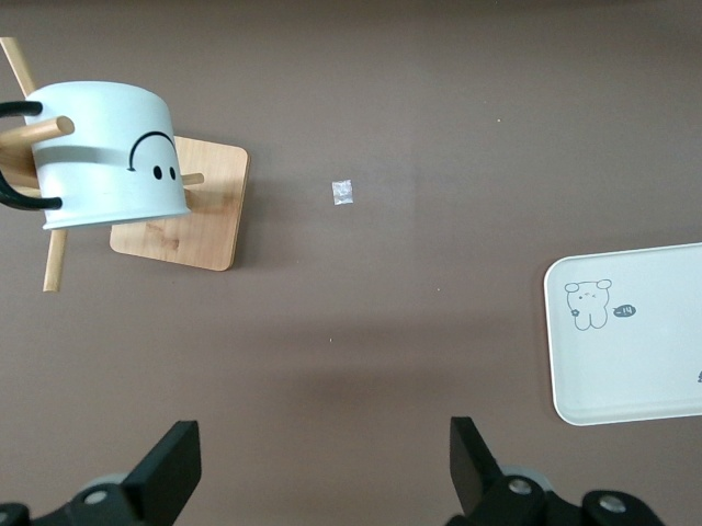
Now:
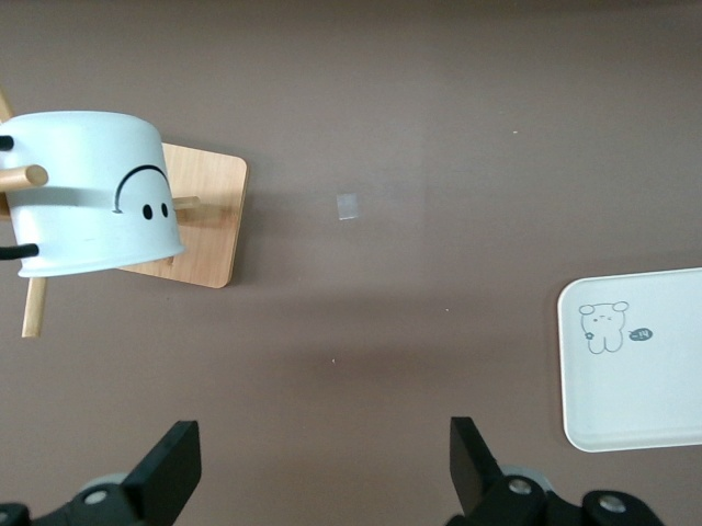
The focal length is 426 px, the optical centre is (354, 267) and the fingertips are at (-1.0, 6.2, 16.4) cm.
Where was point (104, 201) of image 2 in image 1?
[120, 159]
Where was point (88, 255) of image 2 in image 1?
[105, 207]
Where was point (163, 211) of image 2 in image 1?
[171, 174]
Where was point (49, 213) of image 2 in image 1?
[72, 168]
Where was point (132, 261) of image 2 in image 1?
[143, 214]
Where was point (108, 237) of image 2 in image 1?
[122, 191]
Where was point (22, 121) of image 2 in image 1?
[49, 89]
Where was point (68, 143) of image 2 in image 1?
[89, 107]
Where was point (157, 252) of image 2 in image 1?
[166, 209]
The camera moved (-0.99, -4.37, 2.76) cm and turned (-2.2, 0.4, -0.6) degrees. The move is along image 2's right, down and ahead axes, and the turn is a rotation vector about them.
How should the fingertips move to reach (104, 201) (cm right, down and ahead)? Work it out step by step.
Same point in image 1: (120, 159)
Lens distortion: small
Corrected for the turn = (120, 159) rotated by (2.2, -0.4, 0.6) degrees = (115, 138)
Shift in y = 138 - 201 = -63 px
Pixels from centre = 138 - 267 = -129 px
Depth = (focal length * move down - pixels from centre * move ahead) / shift = (426 * (-4.37) - (-129) * 2.76) / (-63) = (-1861.62 - (-356.04)) / (-63) = -1505.58 / (-63) = 23.9 cm
Right of the camera: about -14.2 cm
Down from the camera: about -3.8 cm
From the fingertips = (right, down, depth) - fingertips = (-14.2, -3.8, 23.9) - (-1.0, 6.2, 16.4) = (-13.2, -10.0, 7.5) cm
Between the fingers? no
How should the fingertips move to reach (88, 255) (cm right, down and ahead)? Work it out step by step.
Same point in image 1: (105, 207)
Lens distortion: small
Corrected for the turn = (105, 207) rotated by (2.2, -0.4, 0.6) degrees = (100, 187)
Shift in y = 187 - 255 = -68 px
Pixels from centre = 187 - 267 = -80 px
Depth = (focal length * move down - pixels from centre * move ahead) / shift = (426 * (-4.37) - (-80) * 2.76) / (-68) = (-1861.62 - (-220.8)) / (-68) = -1640.82 / (-68) = 24.1 cm
Right of the camera: about -15.2 cm
Down from the camera: about -0.7 cm
From the fingertips = (right, down, depth) - fingertips = (-15.2, -0.7, 24.1) - (-1.0, 6.2, 16.4) = (-14.2, -6.9, 7.7) cm
Between the fingers? no
